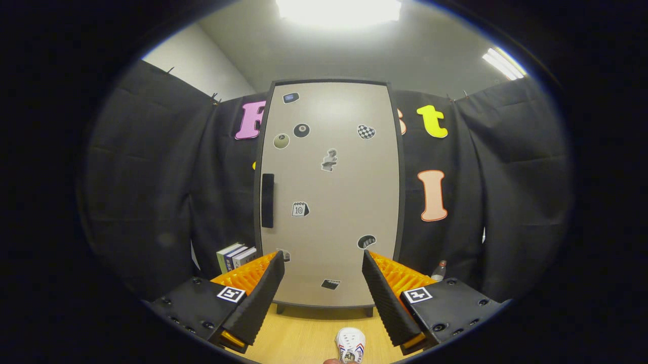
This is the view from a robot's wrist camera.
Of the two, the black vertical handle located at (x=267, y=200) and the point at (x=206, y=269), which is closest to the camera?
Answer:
black vertical handle located at (x=267, y=200)
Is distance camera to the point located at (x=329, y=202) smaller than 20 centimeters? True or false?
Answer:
False.
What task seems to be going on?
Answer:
Possibly putting a shoe in a cabinet
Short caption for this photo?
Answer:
Gripper facing a sticker-covered cabinet
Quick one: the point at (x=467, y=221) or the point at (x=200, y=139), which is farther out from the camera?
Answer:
point at (x=200, y=139)
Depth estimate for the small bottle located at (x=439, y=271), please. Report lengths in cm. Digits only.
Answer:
54.8
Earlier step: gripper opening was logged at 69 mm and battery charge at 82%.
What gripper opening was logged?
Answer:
69 mm
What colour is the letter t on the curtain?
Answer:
Yellow
